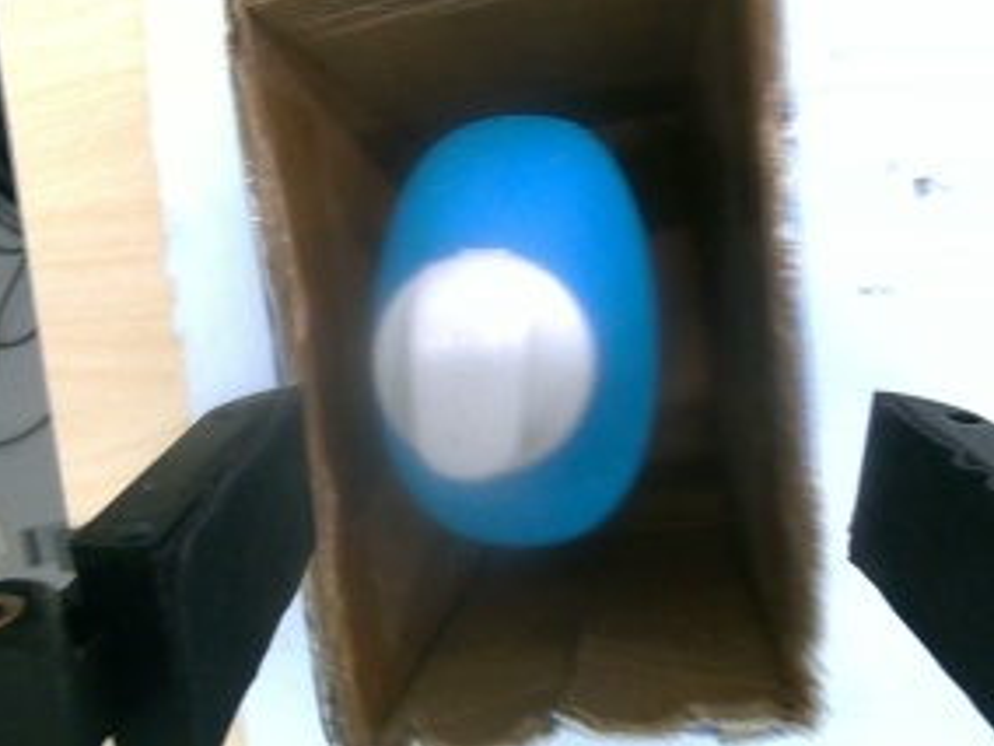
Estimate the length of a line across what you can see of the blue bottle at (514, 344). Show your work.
True span ~ 8.1 cm
Endpoints: (514, 117), (514, 544)
Span in the image = 544 - 117 = 427 px
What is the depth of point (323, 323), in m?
0.16
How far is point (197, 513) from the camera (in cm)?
7.1
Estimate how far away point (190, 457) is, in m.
0.08
